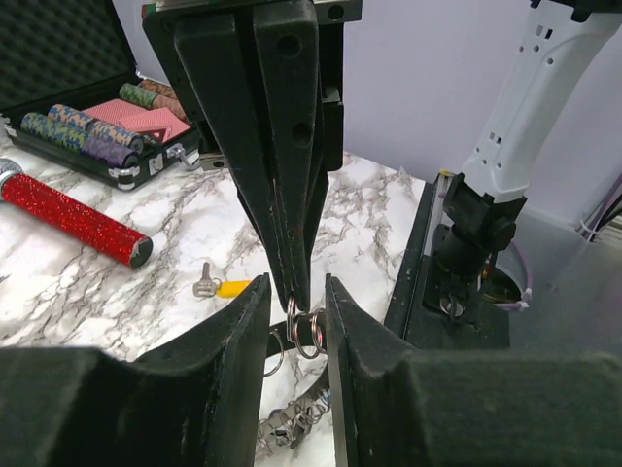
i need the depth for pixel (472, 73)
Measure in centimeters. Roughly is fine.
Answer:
67
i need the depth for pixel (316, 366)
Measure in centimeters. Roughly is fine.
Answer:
39
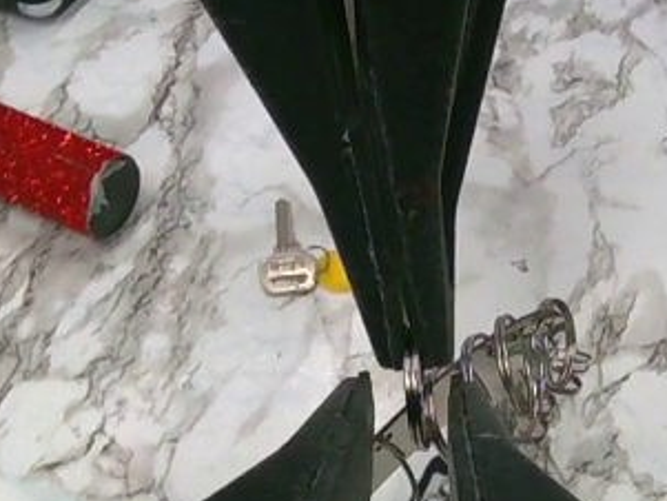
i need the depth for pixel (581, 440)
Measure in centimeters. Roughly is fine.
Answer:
34
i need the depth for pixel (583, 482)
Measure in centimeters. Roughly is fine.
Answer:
33
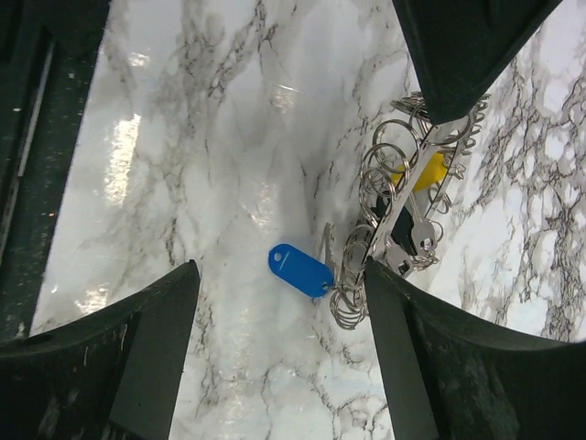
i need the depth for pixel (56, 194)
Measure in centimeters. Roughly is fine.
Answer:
22
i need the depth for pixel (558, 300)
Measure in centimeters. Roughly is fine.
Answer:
31
